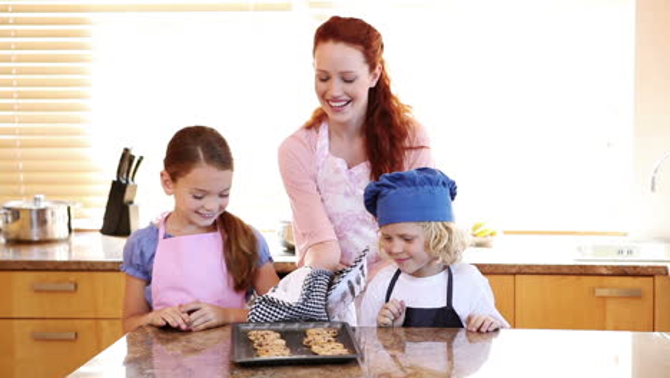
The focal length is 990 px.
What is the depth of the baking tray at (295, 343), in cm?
183.9
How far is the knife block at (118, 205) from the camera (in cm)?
365.4
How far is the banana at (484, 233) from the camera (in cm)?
349.0
